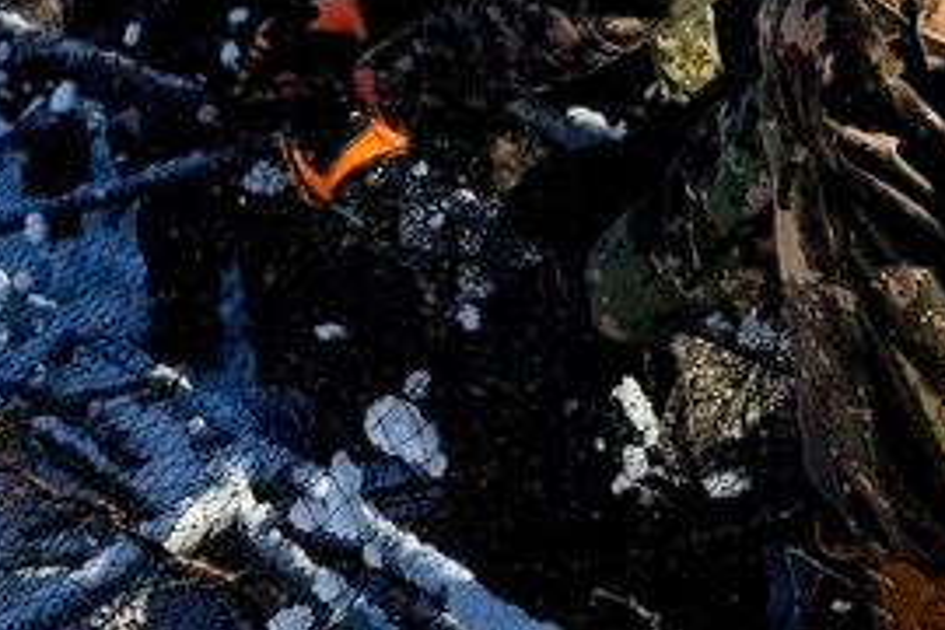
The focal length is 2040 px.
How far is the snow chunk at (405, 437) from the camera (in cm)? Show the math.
Edge pixels: (364, 414), (448, 463)
True size ≈ 15.9 cm
Apparent size = √((448 - 364)² + (463 - 414)²) = 97 px
Distance from the camera = focal length × true size / apparent size = 2040 × 15.9 / 97 = 334.4 cm
